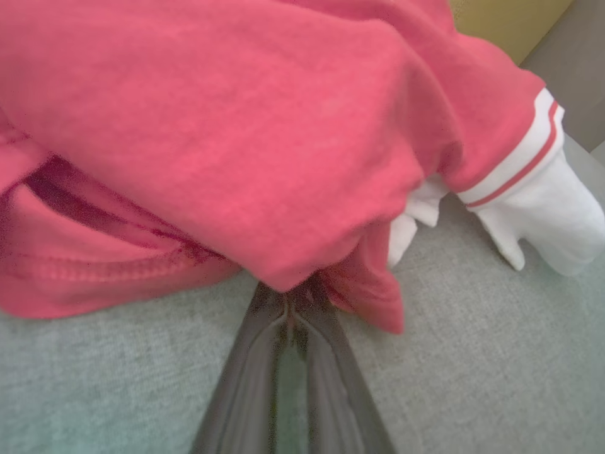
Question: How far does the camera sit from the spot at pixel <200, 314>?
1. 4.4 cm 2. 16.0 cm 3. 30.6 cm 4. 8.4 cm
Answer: 4

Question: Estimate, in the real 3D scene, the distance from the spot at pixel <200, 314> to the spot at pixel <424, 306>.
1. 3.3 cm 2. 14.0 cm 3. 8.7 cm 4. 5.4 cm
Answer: 3

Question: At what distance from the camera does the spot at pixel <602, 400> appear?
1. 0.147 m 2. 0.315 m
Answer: 1

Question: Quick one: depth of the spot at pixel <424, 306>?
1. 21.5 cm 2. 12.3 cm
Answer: 2

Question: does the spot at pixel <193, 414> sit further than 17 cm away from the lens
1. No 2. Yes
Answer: 1

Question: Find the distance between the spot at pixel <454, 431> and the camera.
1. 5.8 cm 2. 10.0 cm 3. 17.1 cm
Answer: 2

